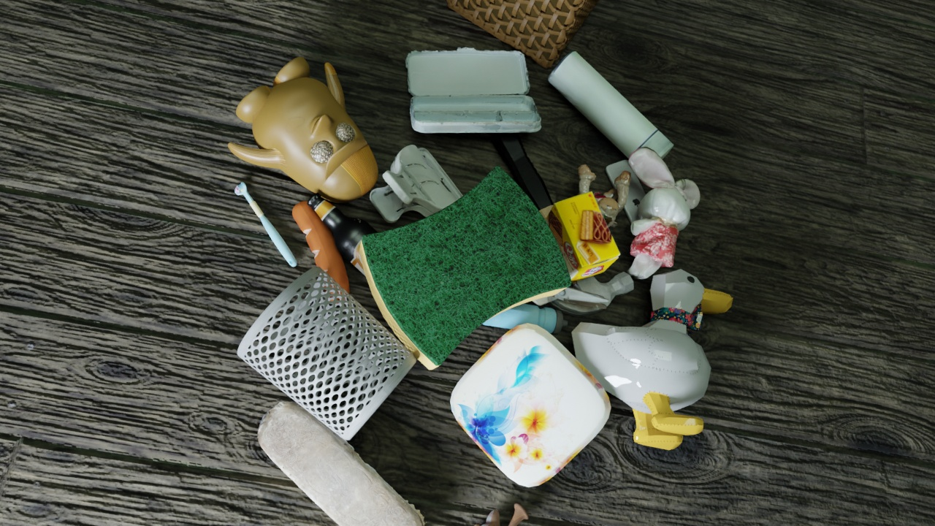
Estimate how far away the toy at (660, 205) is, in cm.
104.3
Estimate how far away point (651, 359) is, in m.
0.897
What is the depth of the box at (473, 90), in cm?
109.1
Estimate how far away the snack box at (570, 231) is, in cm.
98.4
